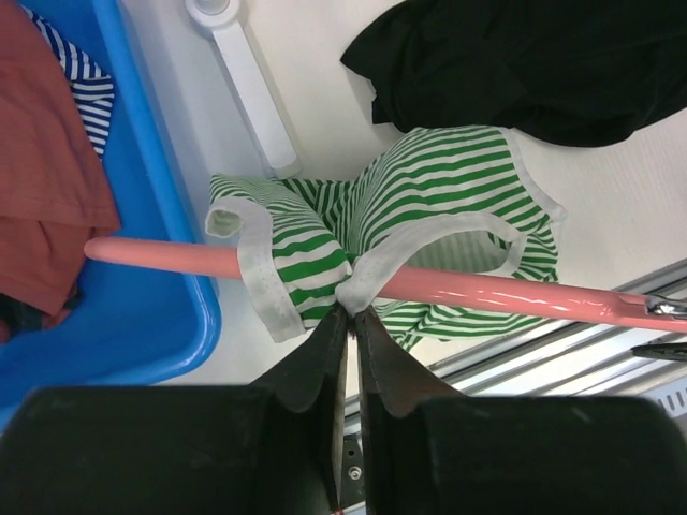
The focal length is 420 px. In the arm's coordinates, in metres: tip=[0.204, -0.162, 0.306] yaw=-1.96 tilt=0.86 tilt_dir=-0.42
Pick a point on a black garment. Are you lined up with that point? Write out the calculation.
Black garment: pixel (581, 72)
Spot straight below the gripper: (351, 312)
Offset right in the image ≈ 0.233 m
Offset up in the image ≈ 0.198 m
Image right, in the arm's axes = (cos(yaw), sin(yaw)) = (cos(-1.96), sin(-1.96)) = (-0.379, -0.925)
Image up, in the arm's axes = (-sin(yaw), cos(yaw)) = (0.925, -0.379)
Move = offset right × image right + offset up × image up = 0.233 × (-0.379, -0.925) + 0.198 × (0.925, -0.379) = (0.095, -0.291) m
Target = tip + move = (0.204, -0.162) + (0.095, -0.291) = (0.299, -0.453) m
Distance to move = √(0.095² + (-0.291)²) = 0.306 m
Lined up (within 0.02 m)? 0.306 ≥ 0.02, so no
